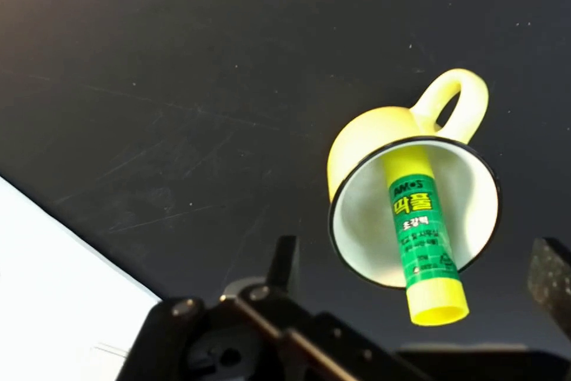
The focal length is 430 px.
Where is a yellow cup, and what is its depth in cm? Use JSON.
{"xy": [390, 128], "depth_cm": 24.8}
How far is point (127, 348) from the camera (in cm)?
37.1
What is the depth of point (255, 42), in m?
0.27
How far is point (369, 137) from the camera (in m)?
0.24
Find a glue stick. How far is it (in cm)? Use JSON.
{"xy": [437, 305], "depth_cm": 21.5}
